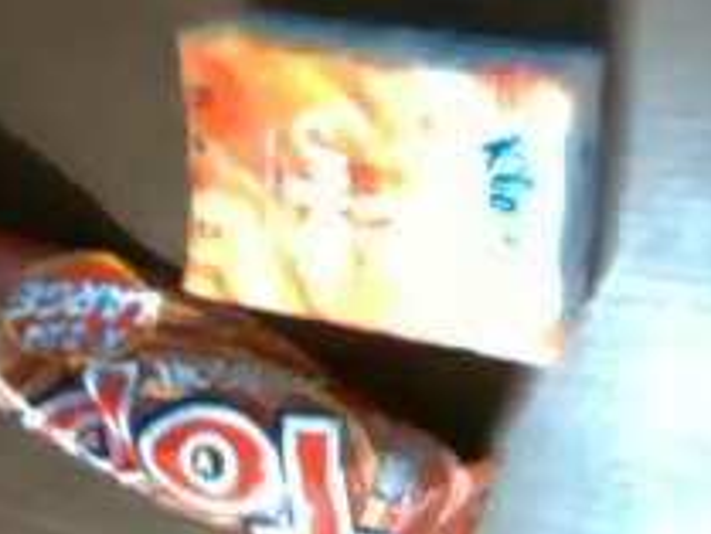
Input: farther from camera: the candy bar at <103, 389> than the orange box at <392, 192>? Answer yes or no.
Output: Yes.
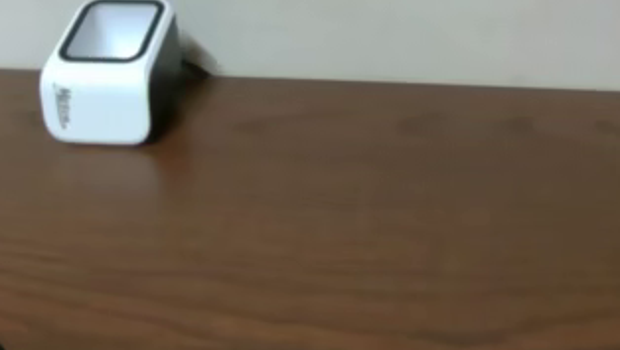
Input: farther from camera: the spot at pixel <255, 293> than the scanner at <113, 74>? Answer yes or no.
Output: No.
